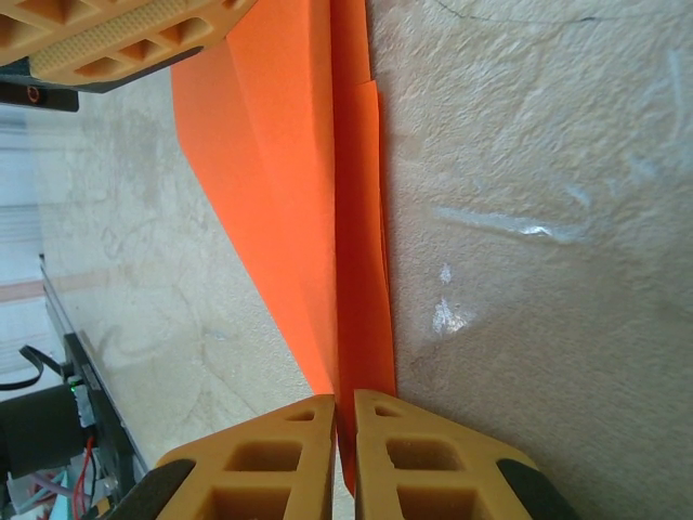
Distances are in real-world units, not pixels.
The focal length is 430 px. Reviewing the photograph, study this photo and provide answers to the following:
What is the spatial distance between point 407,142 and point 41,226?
1.901 feet

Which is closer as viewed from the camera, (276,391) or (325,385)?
(325,385)

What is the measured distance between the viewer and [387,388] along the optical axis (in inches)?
3.49

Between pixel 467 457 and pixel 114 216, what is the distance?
241 mm

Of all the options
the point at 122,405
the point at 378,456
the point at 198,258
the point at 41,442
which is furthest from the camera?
the point at 41,442

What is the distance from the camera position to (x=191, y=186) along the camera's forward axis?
15.5cm

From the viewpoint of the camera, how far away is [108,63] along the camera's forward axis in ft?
0.327

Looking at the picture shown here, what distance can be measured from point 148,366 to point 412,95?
0.220m

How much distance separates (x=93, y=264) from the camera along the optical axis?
311 millimetres

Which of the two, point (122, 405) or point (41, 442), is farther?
point (41, 442)

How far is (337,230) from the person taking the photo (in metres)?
0.091

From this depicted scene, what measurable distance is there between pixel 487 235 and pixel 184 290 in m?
0.141

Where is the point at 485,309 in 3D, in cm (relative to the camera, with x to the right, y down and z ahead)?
(2.4, 0.9, 7.1)

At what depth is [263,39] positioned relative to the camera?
0.311 feet

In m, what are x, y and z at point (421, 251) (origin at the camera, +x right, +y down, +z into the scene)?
(0.014, -0.001, 0.079)

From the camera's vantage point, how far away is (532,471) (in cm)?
6.1

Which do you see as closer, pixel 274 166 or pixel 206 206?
pixel 274 166

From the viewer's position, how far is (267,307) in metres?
0.124

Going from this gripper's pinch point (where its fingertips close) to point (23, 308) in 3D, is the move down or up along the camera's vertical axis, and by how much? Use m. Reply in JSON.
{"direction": "down", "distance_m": 0.037}

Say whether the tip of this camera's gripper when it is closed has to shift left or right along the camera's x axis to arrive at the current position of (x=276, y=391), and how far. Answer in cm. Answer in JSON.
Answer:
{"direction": "left", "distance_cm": 2.1}

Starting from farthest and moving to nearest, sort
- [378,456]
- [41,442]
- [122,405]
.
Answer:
[41,442]
[122,405]
[378,456]

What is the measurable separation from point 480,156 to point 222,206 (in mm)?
91

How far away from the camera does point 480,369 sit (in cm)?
7.3

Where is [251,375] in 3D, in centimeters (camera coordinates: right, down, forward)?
(-3.0, 3.9, 14.0)

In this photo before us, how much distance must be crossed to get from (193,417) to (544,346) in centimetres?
17.1

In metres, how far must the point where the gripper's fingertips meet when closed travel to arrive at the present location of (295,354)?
0.027

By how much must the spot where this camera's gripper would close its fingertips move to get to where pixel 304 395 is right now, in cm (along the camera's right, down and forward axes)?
(-1.2, 0.4, 2.4)
